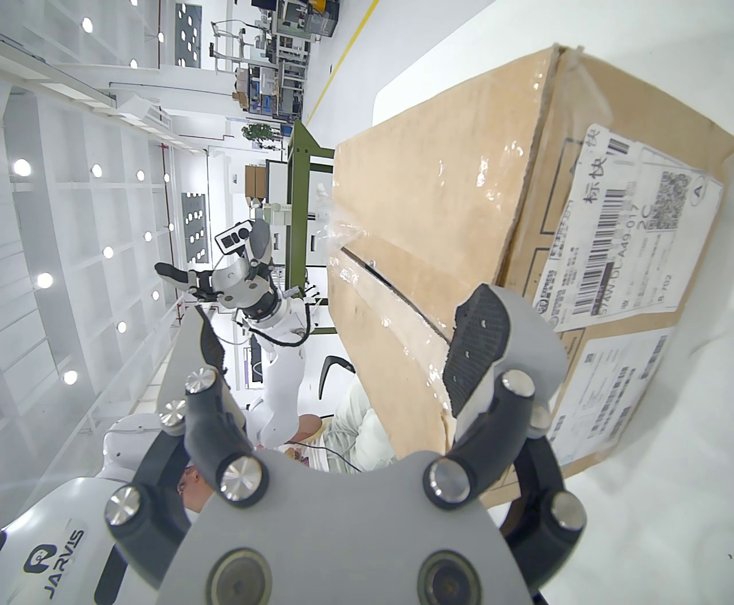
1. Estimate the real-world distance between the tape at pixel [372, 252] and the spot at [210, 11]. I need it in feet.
approx. 24.3 ft
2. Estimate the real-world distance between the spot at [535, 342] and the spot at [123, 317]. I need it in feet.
approx. 22.3 ft
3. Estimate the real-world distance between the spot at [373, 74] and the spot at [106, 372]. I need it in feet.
approx. 20.0 ft
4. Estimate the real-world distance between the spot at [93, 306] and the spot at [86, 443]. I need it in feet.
approx. 7.2 ft
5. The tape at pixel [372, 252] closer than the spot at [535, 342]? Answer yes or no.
no
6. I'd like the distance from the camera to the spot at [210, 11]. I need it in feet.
approx. 15.4 ft
